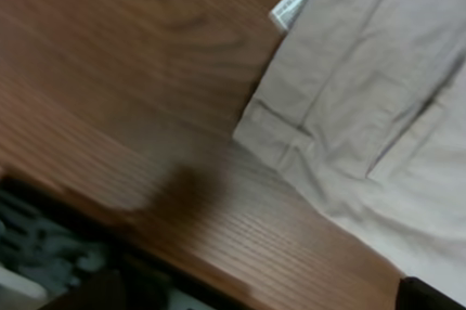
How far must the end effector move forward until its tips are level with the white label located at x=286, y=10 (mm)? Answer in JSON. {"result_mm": 189}
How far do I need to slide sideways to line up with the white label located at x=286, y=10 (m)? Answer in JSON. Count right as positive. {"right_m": 0.017}
